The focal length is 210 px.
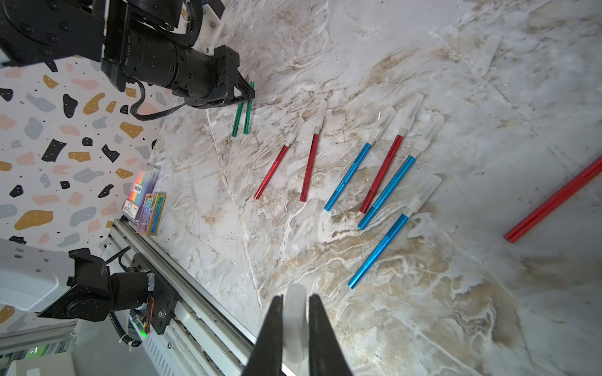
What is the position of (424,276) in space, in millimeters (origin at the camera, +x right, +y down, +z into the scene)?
(124, 81, 205)

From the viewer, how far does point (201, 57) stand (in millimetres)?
282

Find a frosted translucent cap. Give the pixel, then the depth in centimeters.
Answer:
[294, 338], 7.9 centimeters

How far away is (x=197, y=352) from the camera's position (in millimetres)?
330

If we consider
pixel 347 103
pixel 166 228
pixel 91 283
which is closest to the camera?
pixel 347 103

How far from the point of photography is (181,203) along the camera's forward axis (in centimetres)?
46.3

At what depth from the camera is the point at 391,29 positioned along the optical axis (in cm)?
29.5

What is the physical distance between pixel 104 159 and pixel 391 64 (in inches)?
28.79

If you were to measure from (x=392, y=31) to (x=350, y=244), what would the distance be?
0.278 meters

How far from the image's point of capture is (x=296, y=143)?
332 mm

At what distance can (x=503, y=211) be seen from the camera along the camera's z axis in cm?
18.6

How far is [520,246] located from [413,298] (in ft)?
0.315

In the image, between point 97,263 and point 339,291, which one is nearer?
point 339,291

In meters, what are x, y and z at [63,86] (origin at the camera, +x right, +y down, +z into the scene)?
(-0.559, -0.224, 0.504)

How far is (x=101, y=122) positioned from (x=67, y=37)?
509 millimetres

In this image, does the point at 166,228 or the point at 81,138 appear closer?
the point at 166,228

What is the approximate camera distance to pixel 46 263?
0.966 ft

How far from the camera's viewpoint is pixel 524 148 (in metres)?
0.190
